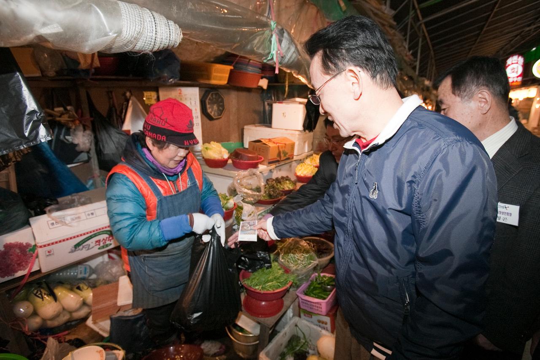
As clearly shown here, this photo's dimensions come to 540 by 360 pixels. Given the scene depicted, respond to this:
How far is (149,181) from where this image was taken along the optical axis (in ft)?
6.78

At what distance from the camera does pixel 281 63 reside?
99.4 inches

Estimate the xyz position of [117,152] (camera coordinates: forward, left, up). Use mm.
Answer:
(3201, 1885, 334)

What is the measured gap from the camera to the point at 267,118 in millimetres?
5617

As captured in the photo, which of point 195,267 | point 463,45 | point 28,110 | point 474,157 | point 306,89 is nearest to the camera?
point 474,157

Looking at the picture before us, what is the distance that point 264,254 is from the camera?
2.70 m

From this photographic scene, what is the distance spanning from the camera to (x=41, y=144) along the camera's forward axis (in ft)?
8.75

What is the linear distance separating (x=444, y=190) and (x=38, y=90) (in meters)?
3.81

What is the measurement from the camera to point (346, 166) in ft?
4.94

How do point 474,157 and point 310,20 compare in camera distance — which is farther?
point 310,20

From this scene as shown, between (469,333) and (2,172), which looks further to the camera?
(2,172)

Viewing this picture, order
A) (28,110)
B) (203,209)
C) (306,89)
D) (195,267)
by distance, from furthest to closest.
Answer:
(306,89)
(203,209)
(195,267)
(28,110)

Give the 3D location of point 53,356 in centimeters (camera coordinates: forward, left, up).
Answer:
(190, 159, -130)

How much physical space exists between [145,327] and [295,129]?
352 cm

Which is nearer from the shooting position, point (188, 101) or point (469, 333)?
point (469, 333)

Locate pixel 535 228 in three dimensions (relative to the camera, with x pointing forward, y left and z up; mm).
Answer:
(1654, -1693, -313)

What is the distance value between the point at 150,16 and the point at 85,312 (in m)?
3.45

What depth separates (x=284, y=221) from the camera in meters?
2.08

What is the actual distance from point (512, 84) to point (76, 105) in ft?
60.3

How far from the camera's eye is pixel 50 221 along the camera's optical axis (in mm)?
2471

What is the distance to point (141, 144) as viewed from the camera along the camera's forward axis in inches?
84.2

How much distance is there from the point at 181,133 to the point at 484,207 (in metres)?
1.91

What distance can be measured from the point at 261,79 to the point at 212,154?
204 centimetres
